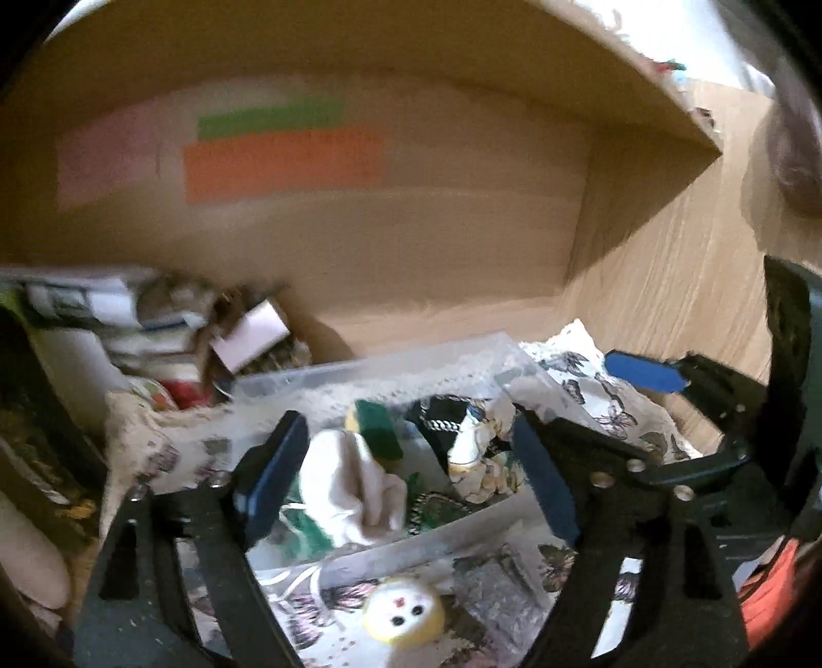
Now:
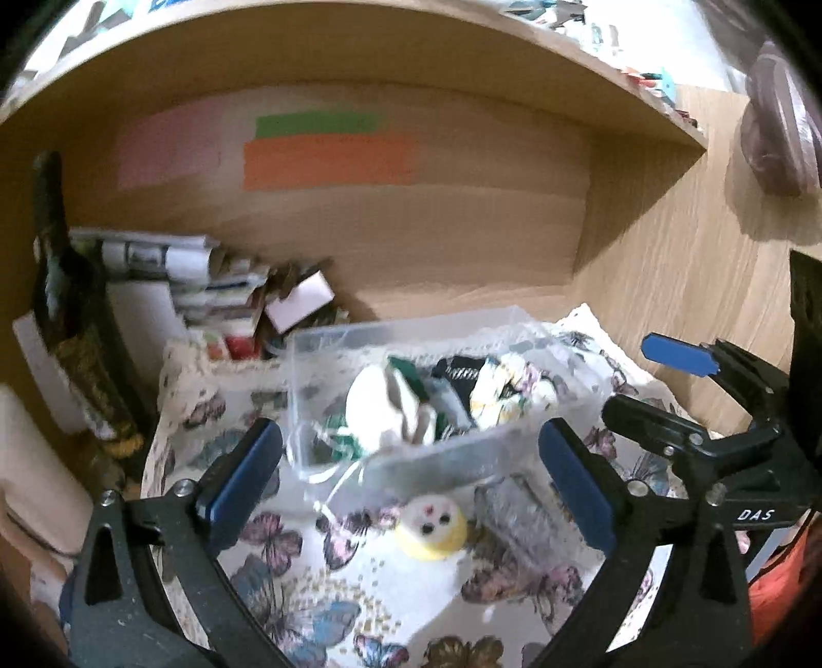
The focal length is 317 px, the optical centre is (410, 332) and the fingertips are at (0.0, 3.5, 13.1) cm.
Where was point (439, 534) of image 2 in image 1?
[410, 626]
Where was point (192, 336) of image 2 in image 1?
[132, 385]
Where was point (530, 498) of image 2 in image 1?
[517, 583]
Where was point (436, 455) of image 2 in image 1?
[406, 544]
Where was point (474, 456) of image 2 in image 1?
[451, 537]
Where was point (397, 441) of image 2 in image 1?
[358, 535]
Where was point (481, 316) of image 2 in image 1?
[461, 345]
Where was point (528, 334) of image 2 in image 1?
[515, 359]
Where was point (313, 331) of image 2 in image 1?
[263, 376]
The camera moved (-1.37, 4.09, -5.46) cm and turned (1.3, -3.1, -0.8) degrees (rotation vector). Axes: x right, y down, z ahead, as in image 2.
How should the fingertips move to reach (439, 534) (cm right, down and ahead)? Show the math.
In image 1: (410, 626)
Lens distortion: too large to triangulate
Estimated depth ≈ 17.2 cm
Right of the camera ≈ 1.8 cm
Down from the camera ≈ 12.9 cm
From the fingertips = (right, down, depth) - fingertips = (1.8, 12.9, 17.2) - (0.0, 3.5, 13.1) = (1.8, 9.4, 4.1) cm
Would closing now pinch that exact spot? no
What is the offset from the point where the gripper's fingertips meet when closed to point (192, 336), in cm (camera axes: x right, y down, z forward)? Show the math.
In image 1: (132, 385)
Lens distortion: too large to triangulate
Estimated depth ≈ 25.2 cm
Right of the camera ≈ -20.9 cm
Down from the camera ≈ 0.4 cm
From the fingertips = (right, down, depth) - fingertips = (-20.9, 0.4, 25.2) - (0.0, 3.5, 13.1) = (-20.9, -3.1, 12.1) cm
Would closing now pinch that exact spot? no
